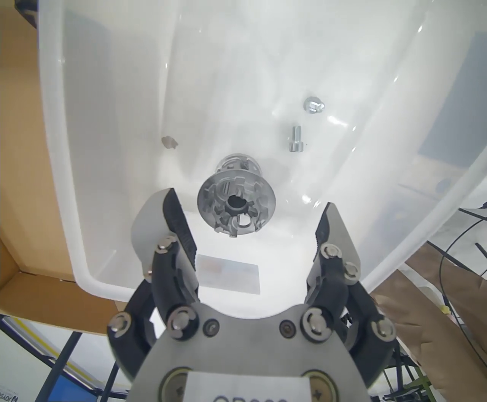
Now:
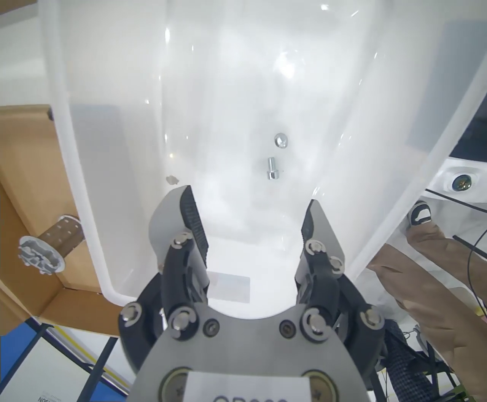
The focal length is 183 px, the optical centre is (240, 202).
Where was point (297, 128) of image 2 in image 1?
[332, 93]
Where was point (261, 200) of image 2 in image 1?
[276, 177]
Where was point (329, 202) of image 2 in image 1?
[348, 185]
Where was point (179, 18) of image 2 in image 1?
out of view
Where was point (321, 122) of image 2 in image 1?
[358, 90]
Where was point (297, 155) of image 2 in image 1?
[325, 126]
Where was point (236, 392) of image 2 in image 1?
on the gripper
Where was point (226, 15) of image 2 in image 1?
out of view
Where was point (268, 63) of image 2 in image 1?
[314, 7]
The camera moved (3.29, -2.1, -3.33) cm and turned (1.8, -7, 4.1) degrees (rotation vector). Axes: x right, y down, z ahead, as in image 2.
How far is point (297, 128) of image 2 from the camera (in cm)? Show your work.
Match in image 1: (332, 93)
Lens distortion: small
With the camera's turn undone = (332, 93) rotated by (-1.8, 7, -4.1) degrees = (351, 86)
Shift in x = 351 - 297 = 54 px
Pixels from centre = 351 - 240 = 111 px
Depth = (focal length · move right - pixels from centre · move ahead) / shift = (183 · 3.29 - 111 · (-3.33)) / 54 = (602.07 - (-369.63)) / 54 = 971.7 / 54 = 18.0 cm
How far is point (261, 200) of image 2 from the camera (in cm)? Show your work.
Match in image 1: (276, 177)
Lens distortion: small
With the camera's turn undone = (276, 177) rotated by (-1.8, 7, -4.1) degrees = (298, 179)
Shift in x = 298 - 261 = 37 px
Pixels from centre = 298 - 240 = 58 px
Depth = (focal length · move right - pixels from centre · move ahead) / shift = (183 · 3.29 - 58 · (-3.33)) / 37 = (602.07 - (-193.14)) / 37 = 795.21 / 37 = 21.5 cm
